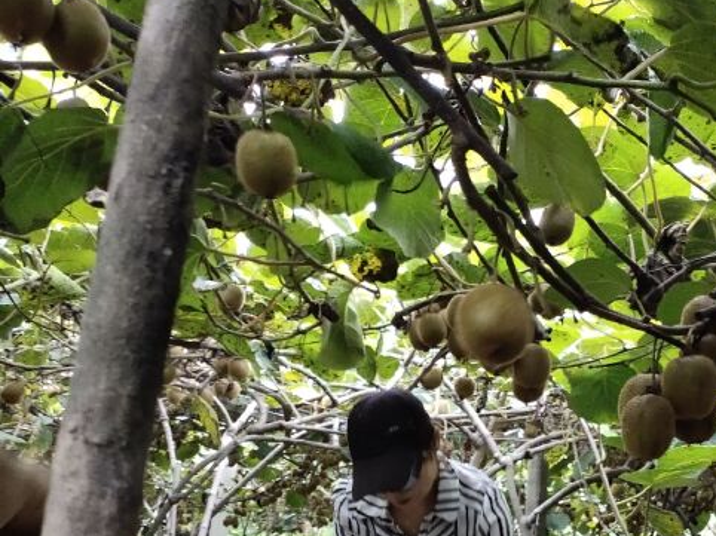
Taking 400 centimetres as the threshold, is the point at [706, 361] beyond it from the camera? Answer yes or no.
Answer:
no
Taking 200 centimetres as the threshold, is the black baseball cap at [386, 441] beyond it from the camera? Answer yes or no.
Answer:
yes
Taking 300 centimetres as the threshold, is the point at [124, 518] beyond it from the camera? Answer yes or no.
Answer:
no
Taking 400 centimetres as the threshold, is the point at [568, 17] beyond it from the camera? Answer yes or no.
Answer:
no
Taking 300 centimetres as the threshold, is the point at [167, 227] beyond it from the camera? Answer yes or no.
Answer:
no
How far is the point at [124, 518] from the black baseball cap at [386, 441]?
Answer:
roughly 59.1 inches
